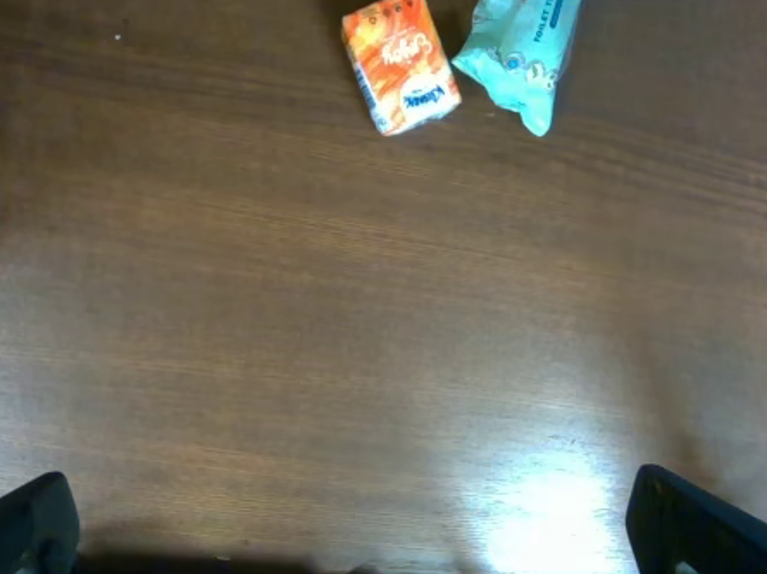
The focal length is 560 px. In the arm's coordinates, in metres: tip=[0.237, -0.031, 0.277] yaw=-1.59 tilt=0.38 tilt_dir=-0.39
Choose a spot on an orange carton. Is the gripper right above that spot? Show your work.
Orange carton: pixel (392, 40)
Going straight down, the gripper lands at: (292, 309)
Gap right in the image ≈ 0.058 m
Gap up in the image ≈ 0.168 m
Image right, in the arm's axes = (cos(yaw), sin(yaw)) = (cos(-1.59), sin(-1.59)) = (-0.019, -1.000)
Image up, in the arm's axes = (-sin(yaw), cos(yaw)) = (1.000, -0.019)
Move = gap right · image right + gap up · image up = 0.058 · (-0.019, -1.000) + 0.168 · (1.000, -0.019) = (0.167, -0.061) m
Goal = tip + move = (0.237, -0.031) + (0.167, -0.061) = (0.404, -0.092) m
Length of the move = √(0.167² + (-0.061)²) = 0.178 m
Lined up (within 0.02 m)? 0.178 ≥ 0.02, so no
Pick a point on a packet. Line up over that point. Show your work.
Packet: pixel (514, 57)
Going straight down, the gripper lands at: (292, 309)
Gap right in the image ≈ 0.130 m
Gap up in the image ≈ 0.158 m
Image right, in the arm's axes = (cos(yaw), sin(yaw)) = (cos(-1.59), sin(-1.59)) = (-0.019, -1.000)
Image up, in the arm's axes = (-sin(yaw), cos(yaw)) = (1.000, -0.019)
Move = gap right · image right + gap up · image up = 0.130 · (-0.019, -1.000) + 0.158 · (1.000, -0.019) = (0.156, -0.133) m
Goal = tip + move = (0.237, -0.031) + (0.156, -0.133) = (0.393, -0.164) m
Length of the move = √(0.156² + (-0.133)²) = 0.205 m
Lined up before moving (within 0.02 m)? 0.205 ≥ 0.02, so no
